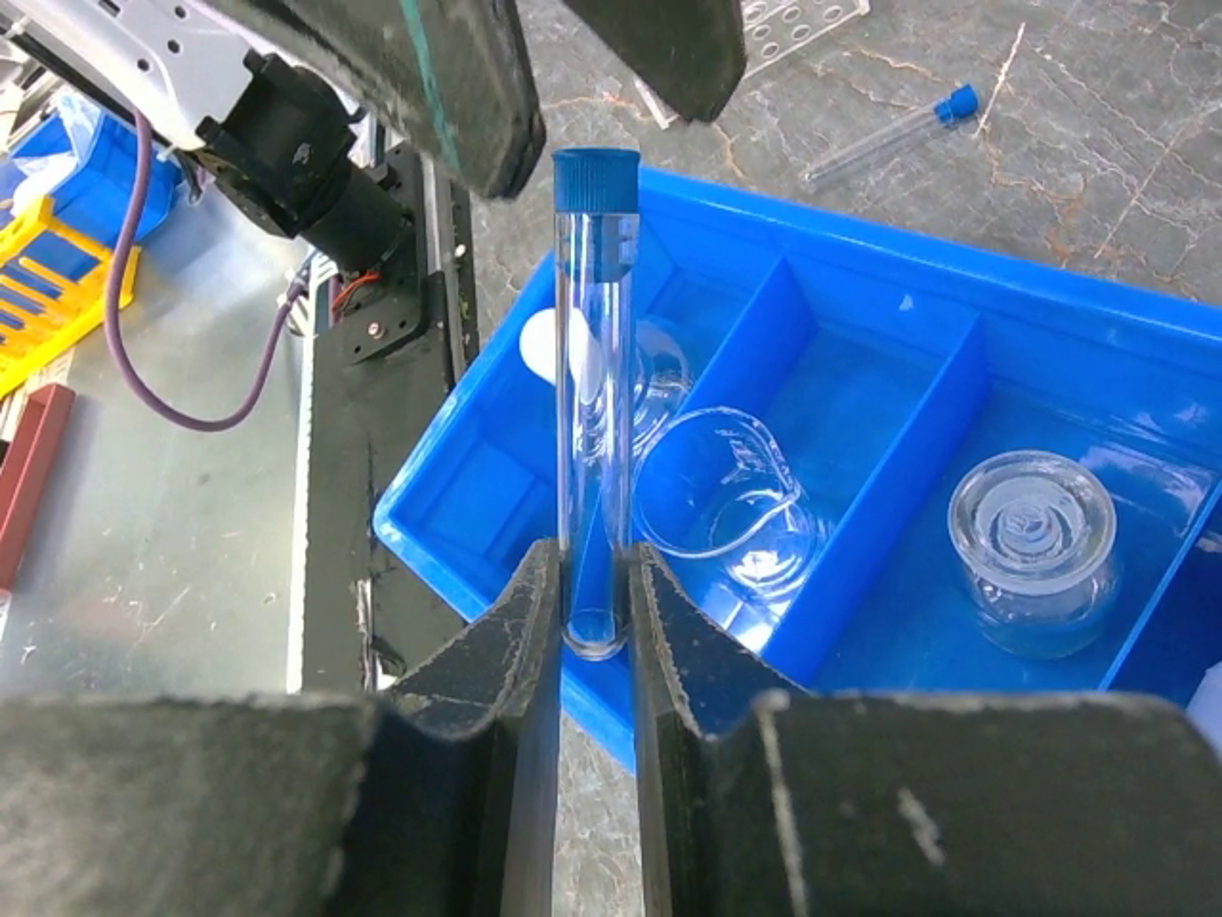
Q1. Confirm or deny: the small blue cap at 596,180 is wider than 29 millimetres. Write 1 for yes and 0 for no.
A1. 0

